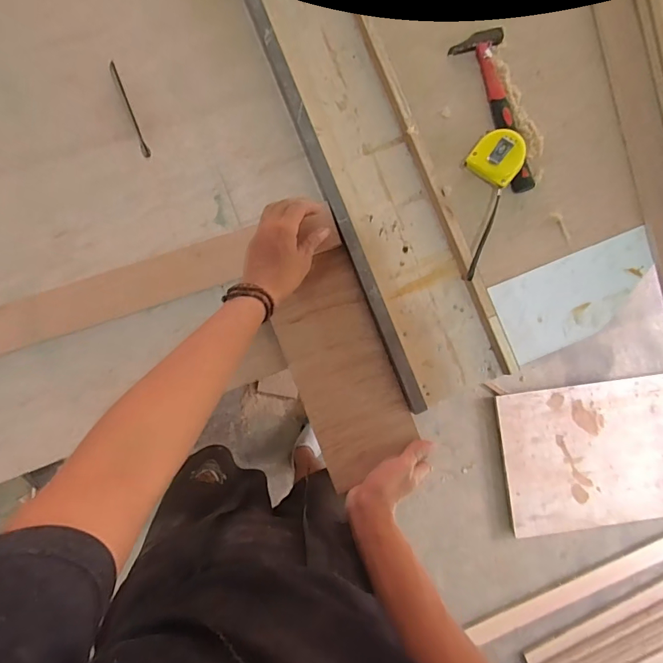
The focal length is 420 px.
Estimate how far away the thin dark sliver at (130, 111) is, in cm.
59.9
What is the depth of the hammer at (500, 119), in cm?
61.1
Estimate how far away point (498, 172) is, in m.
0.56
